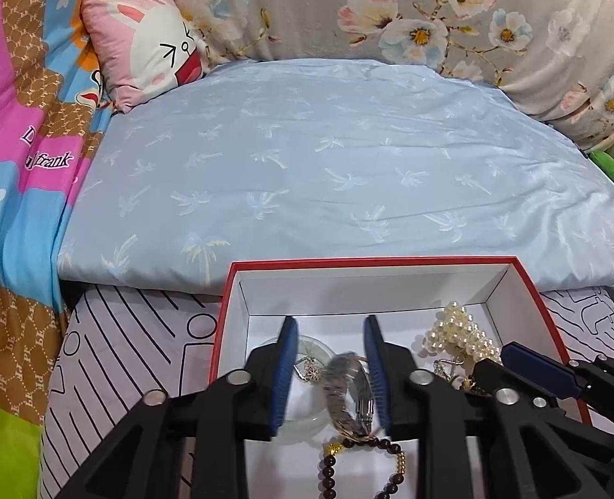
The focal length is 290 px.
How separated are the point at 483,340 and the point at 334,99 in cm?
52.4

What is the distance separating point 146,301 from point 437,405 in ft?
0.82

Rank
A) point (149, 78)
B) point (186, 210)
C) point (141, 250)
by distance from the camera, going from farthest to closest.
point (149, 78), point (186, 210), point (141, 250)

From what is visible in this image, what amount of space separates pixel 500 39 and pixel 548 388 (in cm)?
101.9

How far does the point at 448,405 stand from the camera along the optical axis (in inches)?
2.38

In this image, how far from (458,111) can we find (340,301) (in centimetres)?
60.8

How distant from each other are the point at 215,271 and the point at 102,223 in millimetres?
157

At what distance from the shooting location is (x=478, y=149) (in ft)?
1.36

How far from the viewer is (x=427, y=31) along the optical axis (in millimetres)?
637

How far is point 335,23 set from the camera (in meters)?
0.66

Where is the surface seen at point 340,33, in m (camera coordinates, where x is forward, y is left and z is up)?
(0.687, -0.087, 0.654)

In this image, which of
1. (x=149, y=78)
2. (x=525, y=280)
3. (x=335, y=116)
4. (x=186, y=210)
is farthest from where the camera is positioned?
(x=149, y=78)

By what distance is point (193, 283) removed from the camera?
21.9 centimetres

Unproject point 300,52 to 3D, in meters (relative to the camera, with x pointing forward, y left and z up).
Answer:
(0.747, 0.032, 0.614)

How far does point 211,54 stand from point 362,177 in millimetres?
779

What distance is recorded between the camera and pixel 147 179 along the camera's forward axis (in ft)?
1.00

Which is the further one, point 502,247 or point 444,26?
point 444,26

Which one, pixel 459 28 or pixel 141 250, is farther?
pixel 459 28

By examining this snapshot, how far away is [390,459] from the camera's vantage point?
0.15 metres

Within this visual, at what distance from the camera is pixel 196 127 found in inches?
16.27

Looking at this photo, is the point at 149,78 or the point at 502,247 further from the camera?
the point at 149,78

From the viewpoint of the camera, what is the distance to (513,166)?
1.264ft

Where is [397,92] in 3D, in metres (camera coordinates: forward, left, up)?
(0.616, -0.219, 0.394)
